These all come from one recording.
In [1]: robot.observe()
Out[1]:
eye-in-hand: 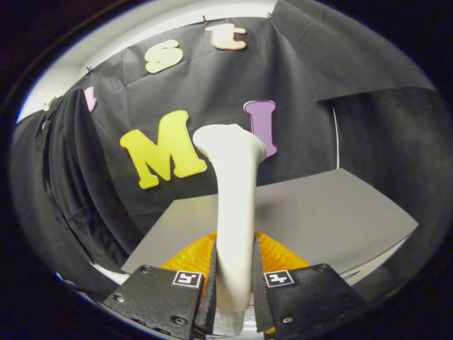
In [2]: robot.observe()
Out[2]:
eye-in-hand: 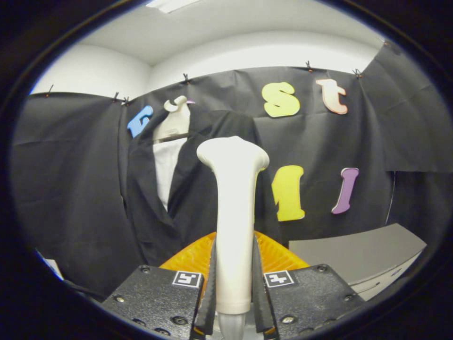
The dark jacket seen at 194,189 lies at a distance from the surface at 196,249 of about 234 mm.
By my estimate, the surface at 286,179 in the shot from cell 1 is 652 mm from the camera.
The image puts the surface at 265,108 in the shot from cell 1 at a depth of 550 mm.
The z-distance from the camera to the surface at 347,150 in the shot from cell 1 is 473 mm.
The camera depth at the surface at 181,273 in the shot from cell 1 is 63 mm.
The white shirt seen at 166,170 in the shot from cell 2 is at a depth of 362 mm.
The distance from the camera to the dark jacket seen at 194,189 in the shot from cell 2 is 329 mm.
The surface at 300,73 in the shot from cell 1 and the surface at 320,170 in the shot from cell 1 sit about 496 mm from each other.
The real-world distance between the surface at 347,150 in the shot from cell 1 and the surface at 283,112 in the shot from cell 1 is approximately 324 mm.
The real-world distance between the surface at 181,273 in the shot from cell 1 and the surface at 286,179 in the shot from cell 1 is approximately 662 mm.
